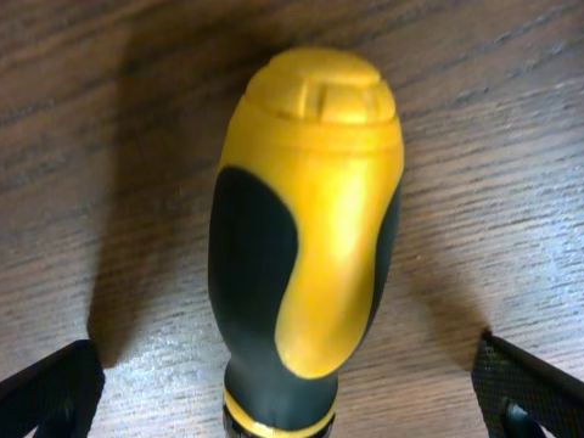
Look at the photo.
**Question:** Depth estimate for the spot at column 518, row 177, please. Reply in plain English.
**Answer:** Roughly 79 millimeters.

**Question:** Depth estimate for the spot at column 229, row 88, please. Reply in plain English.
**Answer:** Roughly 73 millimeters.

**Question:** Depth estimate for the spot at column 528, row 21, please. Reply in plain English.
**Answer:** Roughly 68 millimeters.

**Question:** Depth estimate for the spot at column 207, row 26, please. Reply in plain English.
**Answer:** Roughly 69 millimeters.

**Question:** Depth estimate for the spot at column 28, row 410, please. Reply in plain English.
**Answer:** Roughly 69 millimeters.

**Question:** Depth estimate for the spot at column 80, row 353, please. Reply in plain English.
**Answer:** Roughly 86 millimeters.

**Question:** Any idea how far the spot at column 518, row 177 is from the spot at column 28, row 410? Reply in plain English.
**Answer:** Roughly 102 millimeters.

